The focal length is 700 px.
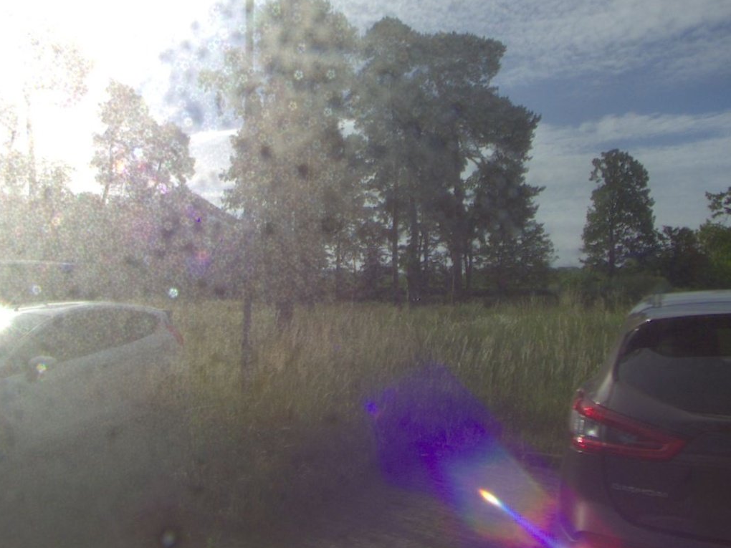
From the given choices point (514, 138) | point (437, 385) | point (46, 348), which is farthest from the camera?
point (514, 138)

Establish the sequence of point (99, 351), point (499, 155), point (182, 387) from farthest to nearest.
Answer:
point (499, 155)
point (99, 351)
point (182, 387)

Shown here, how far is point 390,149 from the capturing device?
4793cm

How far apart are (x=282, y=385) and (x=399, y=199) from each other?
178 ft

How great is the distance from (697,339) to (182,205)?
67.0 meters

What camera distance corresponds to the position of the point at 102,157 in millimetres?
68036

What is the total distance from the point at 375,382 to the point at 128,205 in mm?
66693

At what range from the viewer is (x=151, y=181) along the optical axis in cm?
7000

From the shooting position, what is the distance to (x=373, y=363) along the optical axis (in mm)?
7717

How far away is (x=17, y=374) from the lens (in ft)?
19.6

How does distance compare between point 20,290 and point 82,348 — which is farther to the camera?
point 20,290

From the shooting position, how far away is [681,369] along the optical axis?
3.50 meters

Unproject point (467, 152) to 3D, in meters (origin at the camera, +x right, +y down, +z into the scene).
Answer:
(6.80, -7.94, 49.53)

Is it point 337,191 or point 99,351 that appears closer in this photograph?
point 99,351

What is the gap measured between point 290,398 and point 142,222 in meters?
64.8

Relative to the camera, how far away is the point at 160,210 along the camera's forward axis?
64.0m

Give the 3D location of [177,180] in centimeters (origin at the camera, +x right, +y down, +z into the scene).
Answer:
(-1815, -876, 6628)

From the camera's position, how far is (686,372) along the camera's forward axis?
3.50m

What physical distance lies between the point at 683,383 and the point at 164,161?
64205 mm

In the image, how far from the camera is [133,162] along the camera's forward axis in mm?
65735

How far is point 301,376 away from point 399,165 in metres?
46.1

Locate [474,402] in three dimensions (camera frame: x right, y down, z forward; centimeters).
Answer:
(121, 141, 818)

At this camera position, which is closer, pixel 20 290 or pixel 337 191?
pixel 20 290
